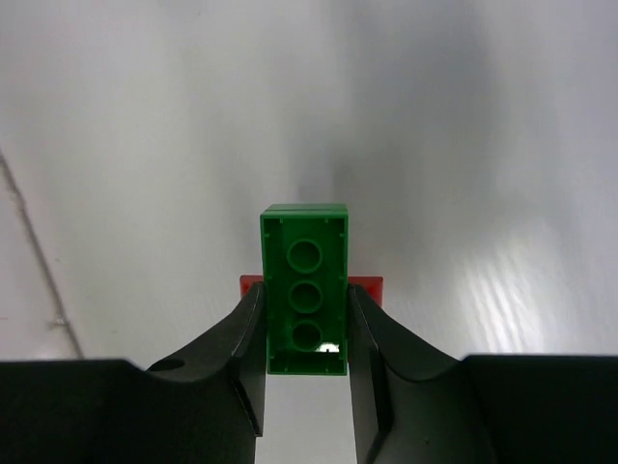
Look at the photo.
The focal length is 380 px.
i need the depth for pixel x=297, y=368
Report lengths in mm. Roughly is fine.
146 millimetres
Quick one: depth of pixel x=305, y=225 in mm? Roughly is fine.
137 millimetres
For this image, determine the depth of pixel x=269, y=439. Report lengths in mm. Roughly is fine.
87 millimetres
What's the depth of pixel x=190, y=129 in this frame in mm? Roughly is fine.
211 millimetres
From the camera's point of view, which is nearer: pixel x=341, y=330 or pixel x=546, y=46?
pixel x=341, y=330
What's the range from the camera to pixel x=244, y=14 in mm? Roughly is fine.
189 millimetres
